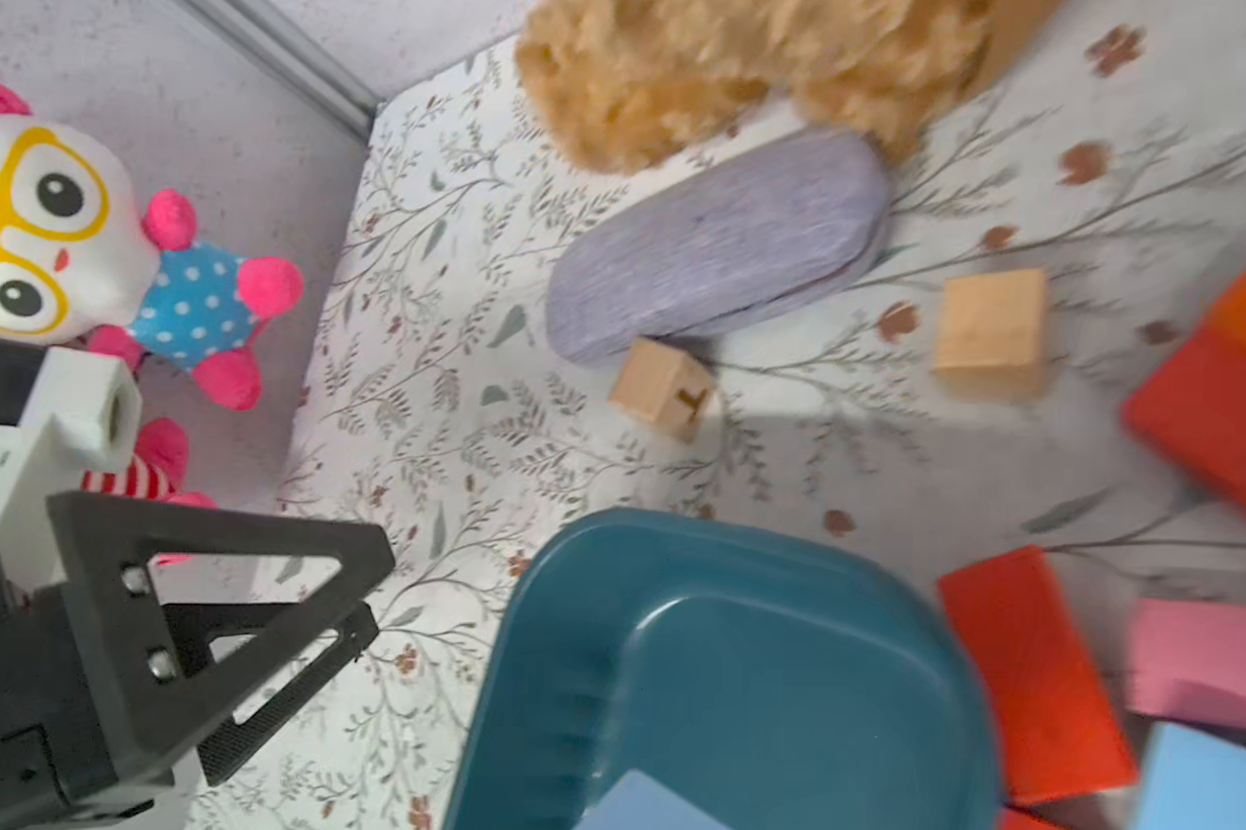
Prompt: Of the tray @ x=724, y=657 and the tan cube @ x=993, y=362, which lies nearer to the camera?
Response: The tan cube.

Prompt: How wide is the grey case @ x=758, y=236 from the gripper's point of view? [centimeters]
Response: Roughly 6.2 cm.

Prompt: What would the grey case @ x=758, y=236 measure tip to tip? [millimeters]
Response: Roughly 155 mm.

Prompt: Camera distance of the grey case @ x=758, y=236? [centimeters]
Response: Roughly 25.6 cm.

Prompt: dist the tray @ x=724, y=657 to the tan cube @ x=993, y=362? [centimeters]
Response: Roughly 13.5 cm.

